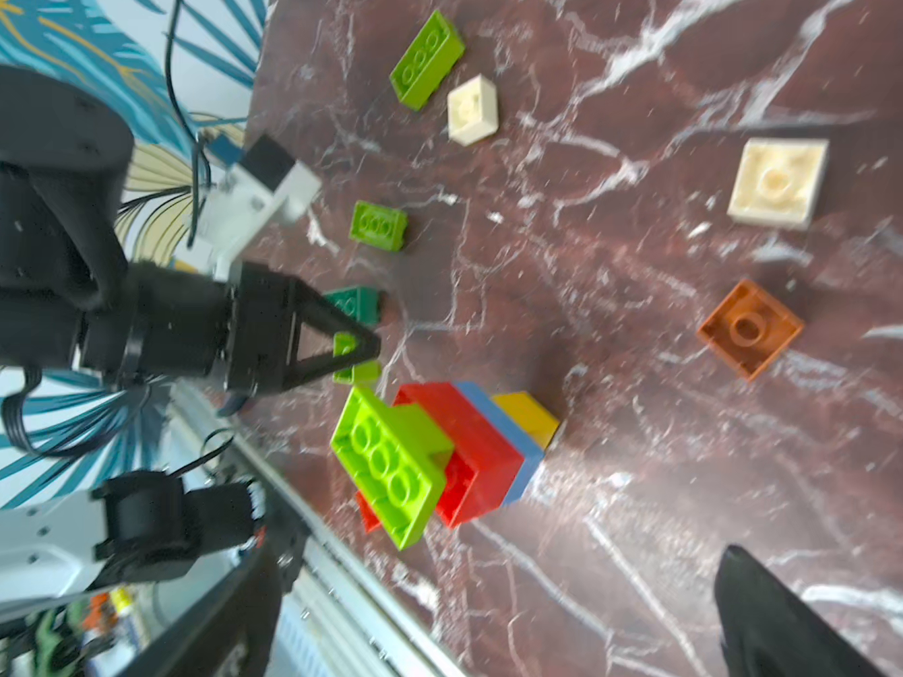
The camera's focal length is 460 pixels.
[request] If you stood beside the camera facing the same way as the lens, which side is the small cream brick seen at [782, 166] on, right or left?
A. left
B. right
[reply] B
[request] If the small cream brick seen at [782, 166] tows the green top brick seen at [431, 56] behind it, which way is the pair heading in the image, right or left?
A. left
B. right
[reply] B
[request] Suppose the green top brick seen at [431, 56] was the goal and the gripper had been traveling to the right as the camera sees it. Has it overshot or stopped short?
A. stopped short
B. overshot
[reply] B
